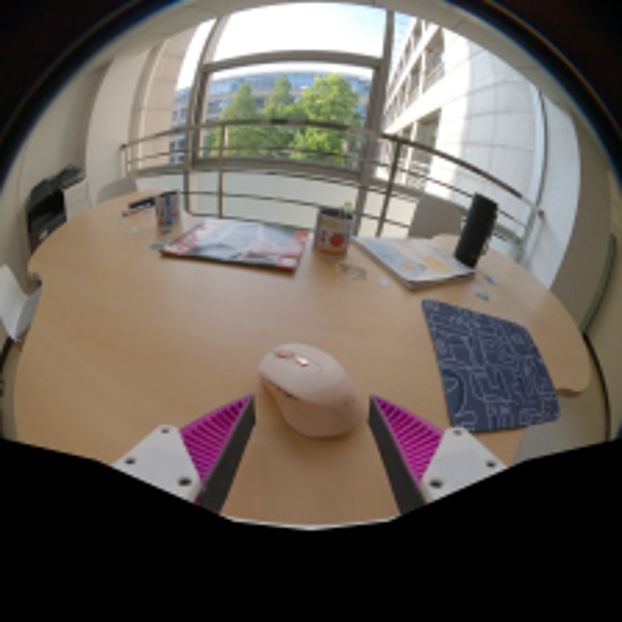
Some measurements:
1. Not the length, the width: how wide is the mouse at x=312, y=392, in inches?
Around 2.5 inches
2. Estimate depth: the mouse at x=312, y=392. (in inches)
Around 7.5 inches
